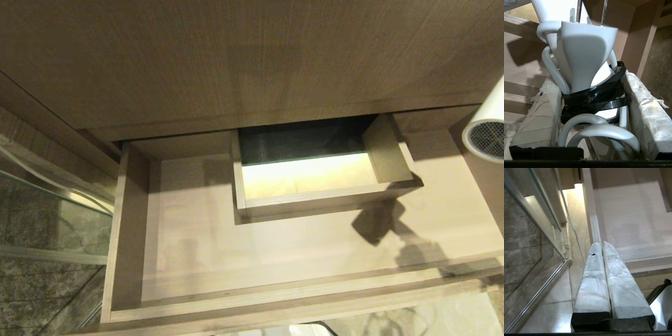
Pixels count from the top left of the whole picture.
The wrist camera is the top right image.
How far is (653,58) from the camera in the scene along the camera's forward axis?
58.6cm

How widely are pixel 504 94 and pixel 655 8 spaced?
0.476m

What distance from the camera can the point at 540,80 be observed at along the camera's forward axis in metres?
0.484

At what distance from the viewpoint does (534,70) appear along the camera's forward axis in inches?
18.63

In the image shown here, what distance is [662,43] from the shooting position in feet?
1.833

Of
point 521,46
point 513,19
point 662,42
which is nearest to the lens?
point 513,19

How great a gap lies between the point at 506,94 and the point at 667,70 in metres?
0.496

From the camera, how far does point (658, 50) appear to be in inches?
22.28

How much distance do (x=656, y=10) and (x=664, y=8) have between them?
3.5cm

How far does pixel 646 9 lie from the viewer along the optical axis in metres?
0.480

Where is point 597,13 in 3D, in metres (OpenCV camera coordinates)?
(0.030, -0.235, 0.500)

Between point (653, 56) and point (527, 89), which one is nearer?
point (527, 89)

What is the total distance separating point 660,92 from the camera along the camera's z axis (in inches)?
20.52

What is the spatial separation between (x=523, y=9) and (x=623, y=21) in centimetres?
32.9

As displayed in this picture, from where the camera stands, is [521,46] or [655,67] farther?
[655,67]

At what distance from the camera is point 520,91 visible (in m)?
0.416

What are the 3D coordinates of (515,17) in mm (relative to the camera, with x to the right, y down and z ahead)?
(-166, -152, 334)

